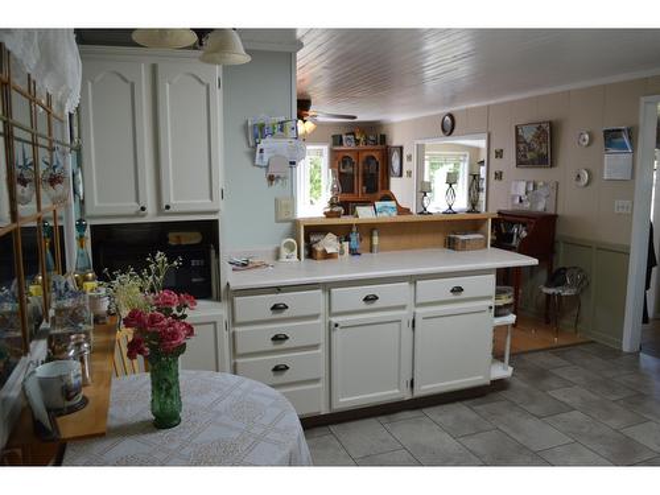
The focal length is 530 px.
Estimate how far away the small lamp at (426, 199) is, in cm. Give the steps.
Endpoints: (427, 180), (423, 213)
Actual span ≈ 23.9 cm
Span in pixels = √((427 − 423)² + (213 − 180)²) = 33 px
Distance from the camera = focal length × actual span ÷ span in pixels = 530 × 23.9 ÷ 33 = 383.8 cm
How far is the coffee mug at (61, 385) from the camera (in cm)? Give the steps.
Endpoints: (56, 360), (56, 411)
Actual span ≈ 12.2 cm
Span in pixels = 411 − 360 = 51 px
Distance from the camera = focal length × actual span ÷ span in pixels = 530 × 12.2 ÷ 51 = 126.8 cm
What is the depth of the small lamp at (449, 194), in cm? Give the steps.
Endpoints: (451, 171), (449, 213)
Actual span ≈ 33.9 cm
Span in pixels = √((451 − 449)² + (213 − 171)²) = 42 px
Distance from the camera = focal length × actual span ÷ span in pixels = 530 × 33.9 ÷ 42 = 427.8 cm
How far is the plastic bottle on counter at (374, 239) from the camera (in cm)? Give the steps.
Endpoints: (375, 228), (375, 253)
Actual span ≈ 16.4 cm
Span in pixels = 253 − 228 = 25 px
Distance from the camera = focal length × actual span ÷ span in pixels = 530 × 16.4 ÷ 25 = 347.7 cm
